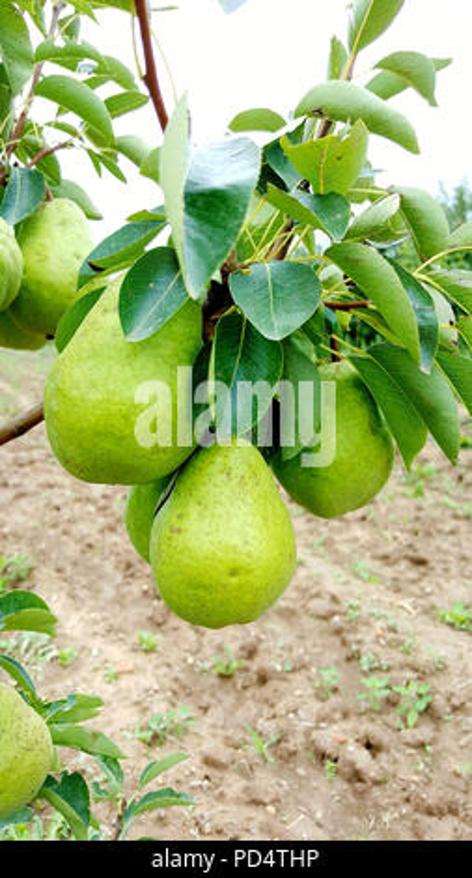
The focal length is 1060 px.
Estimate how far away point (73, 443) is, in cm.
52.9
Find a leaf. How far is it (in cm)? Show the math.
Location: (359, 109)
Opposite edges: (308, 92), (415, 133)
Apparent span = √((415 − 308)² + (133 − 92)²) = 115 px
Real span ≈ 5.6 cm
Depth = focal length × real span ÷ apparent span = 1060 × 5.6 ÷ 115 = 51.6 cm
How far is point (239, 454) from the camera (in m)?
0.571
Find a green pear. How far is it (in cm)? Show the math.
Location: (124, 396)
Opposite edges: (96, 481), (189, 299)
Apparent span = √((189 − 96)² + (481 − 299)²) = 204 px
Real span ≈ 10.1 cm
Depth = focal length × real span ÷ apparent span = 1060 × 10.1 ÷ 204 = 52.5 cm
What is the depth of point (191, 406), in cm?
54.4
